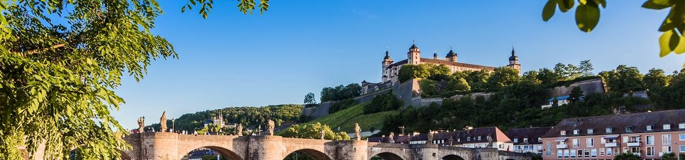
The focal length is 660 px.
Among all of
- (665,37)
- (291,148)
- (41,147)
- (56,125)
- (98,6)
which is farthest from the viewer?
(291,148)

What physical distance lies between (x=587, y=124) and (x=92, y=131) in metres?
63.2

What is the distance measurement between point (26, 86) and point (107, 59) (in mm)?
2855

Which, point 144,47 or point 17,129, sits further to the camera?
point 144,47

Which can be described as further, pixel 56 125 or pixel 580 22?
pixel 56 125

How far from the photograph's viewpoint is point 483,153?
67.7 meters

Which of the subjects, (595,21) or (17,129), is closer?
(595,21)

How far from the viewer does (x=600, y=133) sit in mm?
65500

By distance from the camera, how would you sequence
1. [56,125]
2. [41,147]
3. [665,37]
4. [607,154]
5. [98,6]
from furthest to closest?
1. [607,154]
2. [41,147]
3. [98,6]
4. [56,125]
5. [665,37]

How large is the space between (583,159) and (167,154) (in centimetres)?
4290

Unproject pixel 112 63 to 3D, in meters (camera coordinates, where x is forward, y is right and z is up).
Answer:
(13.33, -4.63, 0.33)

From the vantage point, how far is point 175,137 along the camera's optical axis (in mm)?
44094

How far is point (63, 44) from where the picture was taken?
1331 centimetres

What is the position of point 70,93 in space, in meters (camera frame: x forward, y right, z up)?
(10.95, -4.50, -0.23)

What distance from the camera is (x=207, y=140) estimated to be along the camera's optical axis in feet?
156

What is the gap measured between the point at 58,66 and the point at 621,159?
5771cm

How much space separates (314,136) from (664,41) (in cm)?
7663

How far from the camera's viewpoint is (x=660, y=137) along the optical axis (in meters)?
60.6

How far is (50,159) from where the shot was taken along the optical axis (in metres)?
12.0

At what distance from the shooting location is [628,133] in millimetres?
63250

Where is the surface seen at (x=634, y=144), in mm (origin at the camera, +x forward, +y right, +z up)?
(62625, 27570, -6076)

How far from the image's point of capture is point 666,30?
2.52 meters

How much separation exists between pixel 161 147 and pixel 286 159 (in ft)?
110
